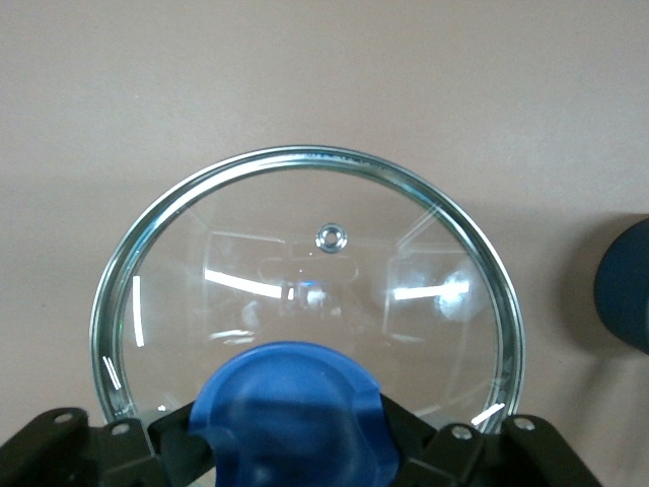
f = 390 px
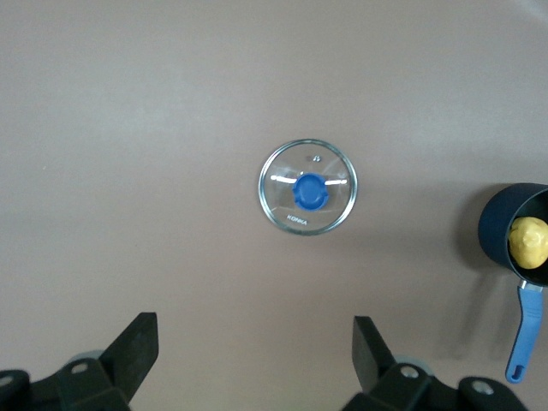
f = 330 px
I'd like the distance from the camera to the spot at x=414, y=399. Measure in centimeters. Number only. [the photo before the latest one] 41.3
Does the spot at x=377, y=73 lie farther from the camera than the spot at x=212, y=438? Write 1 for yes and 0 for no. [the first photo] 1
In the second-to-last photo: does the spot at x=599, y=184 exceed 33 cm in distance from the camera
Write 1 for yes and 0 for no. 1
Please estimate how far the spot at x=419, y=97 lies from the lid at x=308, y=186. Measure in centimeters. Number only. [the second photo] 25.1
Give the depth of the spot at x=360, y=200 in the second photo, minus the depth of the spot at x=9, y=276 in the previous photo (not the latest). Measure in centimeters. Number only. 16.3
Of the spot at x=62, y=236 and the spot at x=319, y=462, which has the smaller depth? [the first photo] spot at x=319, y=462
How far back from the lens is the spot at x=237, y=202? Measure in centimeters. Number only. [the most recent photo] 59.7
